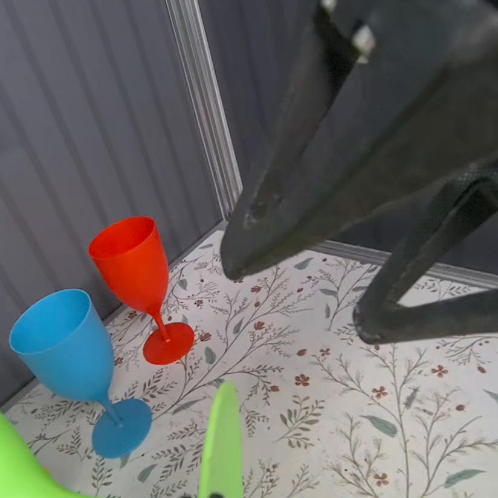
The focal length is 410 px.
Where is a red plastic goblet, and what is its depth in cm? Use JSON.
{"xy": [127, 271], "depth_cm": 45.0}
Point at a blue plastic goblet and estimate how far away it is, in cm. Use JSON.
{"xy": [63, 349], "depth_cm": 35.6}
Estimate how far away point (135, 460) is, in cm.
43.9
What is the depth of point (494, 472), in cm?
32.8
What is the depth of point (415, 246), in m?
0.145
